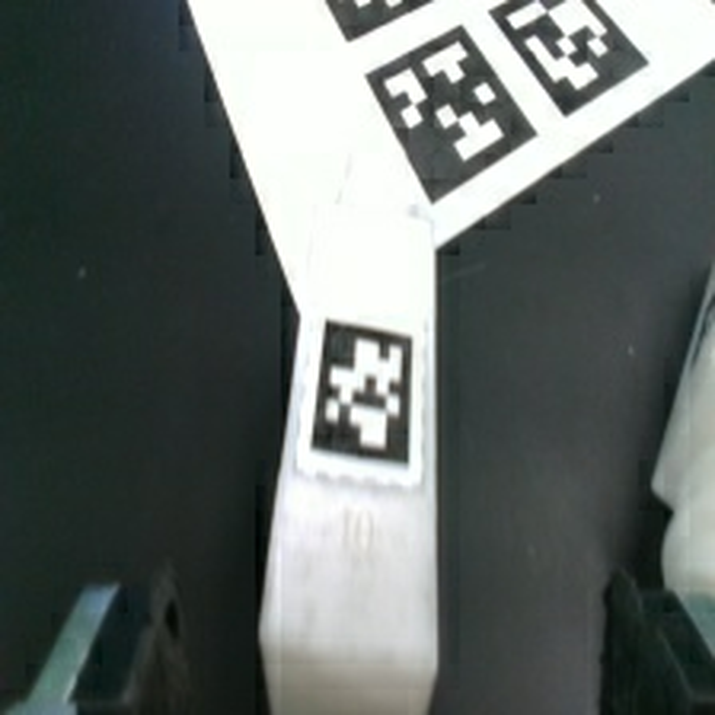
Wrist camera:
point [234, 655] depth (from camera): 11 centimetres
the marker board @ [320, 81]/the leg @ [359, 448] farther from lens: The marker board
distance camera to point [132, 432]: 13 centimetres
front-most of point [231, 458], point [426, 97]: Point [231, 458]
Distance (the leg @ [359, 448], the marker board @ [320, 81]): 12 centimetres
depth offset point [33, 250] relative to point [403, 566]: 7 centimetres
